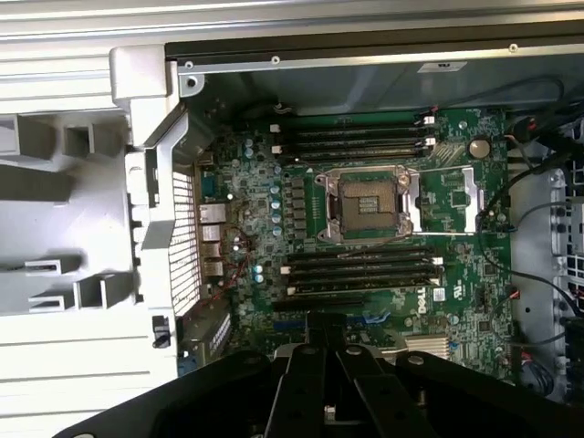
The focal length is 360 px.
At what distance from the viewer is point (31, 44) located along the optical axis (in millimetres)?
366

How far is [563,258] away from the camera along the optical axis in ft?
1.221

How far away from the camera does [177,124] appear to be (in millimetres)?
221

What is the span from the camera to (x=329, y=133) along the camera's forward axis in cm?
35.5

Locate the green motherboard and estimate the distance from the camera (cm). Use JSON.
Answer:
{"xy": [274, 228], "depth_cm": 35.8}

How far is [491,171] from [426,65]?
6.60 inches

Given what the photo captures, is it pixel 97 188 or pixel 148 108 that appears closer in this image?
pixel 148 108

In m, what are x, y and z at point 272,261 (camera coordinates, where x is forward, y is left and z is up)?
(0.362, 0.019, -0.039)

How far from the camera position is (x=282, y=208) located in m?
0.359

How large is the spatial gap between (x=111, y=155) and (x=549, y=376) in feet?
1.616

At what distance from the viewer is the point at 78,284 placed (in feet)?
1.099

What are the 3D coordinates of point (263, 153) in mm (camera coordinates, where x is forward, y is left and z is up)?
(357, 28, 69)

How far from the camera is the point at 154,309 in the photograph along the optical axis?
0.210 meters

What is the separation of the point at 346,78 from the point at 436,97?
0.392 ft

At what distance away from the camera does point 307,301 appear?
360 mm

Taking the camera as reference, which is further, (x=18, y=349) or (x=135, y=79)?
(x=18, y=349)

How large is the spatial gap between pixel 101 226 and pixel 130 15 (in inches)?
8.66
